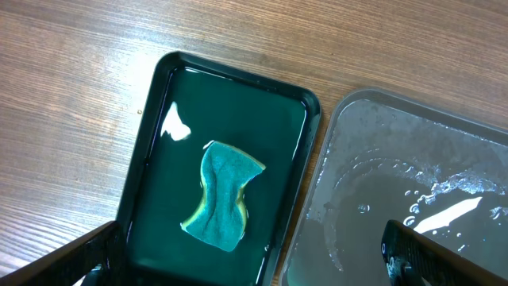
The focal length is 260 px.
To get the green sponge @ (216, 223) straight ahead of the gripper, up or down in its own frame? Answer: It's down in the gripper's frame.
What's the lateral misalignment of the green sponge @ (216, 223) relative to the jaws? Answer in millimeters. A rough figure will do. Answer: About 44 mm to the left, I think.
